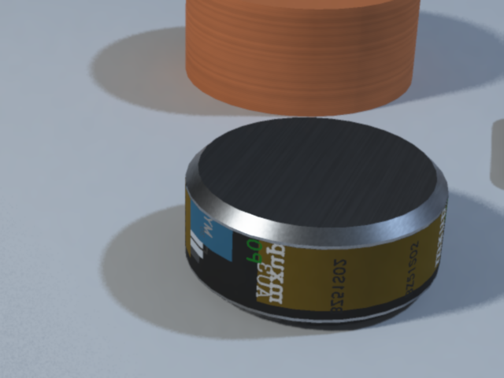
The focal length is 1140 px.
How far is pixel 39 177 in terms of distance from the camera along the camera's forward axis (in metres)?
0.43

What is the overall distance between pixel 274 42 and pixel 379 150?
10.8 cm

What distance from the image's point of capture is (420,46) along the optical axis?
563 millimetres

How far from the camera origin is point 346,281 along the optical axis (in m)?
0.34

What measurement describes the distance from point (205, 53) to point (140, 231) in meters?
0.12

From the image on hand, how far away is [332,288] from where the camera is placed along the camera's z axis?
1.114 ft

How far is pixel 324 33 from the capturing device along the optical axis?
46.8 cm

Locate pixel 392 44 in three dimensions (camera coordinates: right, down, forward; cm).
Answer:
(6.0, -6.2, 48.6)

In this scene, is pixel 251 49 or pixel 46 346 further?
pixel 251 49

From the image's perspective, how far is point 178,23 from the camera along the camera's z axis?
581mm

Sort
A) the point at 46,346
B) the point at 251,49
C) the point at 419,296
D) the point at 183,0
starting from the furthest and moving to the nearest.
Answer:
the point at 183,0
the point at 251,49
the point at 419,296
the point at 46,346

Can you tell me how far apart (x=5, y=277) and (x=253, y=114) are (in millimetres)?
154

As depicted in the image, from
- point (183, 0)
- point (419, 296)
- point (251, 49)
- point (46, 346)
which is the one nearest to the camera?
point (46, 346)

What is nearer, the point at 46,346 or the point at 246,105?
the point at 46,346

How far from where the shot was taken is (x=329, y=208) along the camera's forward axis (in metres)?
0.34

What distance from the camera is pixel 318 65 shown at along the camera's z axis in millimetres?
475

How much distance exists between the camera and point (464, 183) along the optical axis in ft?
1.43

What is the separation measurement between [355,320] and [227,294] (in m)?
0.04

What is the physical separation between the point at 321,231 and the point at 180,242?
0.07 metres

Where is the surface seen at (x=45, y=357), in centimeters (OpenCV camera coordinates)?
(-6.0, 4.9, 33.2)

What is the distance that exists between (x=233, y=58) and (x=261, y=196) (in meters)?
0.15

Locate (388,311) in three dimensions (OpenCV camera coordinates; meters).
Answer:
(0.042, 0.038, 0.351)
